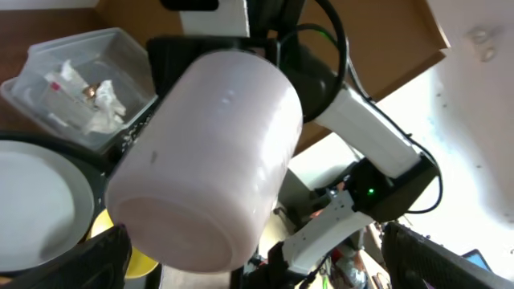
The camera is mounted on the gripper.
Q1. I want a half-size crop that excludes the part of the white plate at (46, 205). Which half do I discard, left or right?
(a) left
(b) right
A1. a

Q2. Which way should the camera turn, left or right, for the yellow bowl at (141, 264) to still be visible after whatever is at the centre of the current view has left the frame?
(a) left
(b) right
A2. a

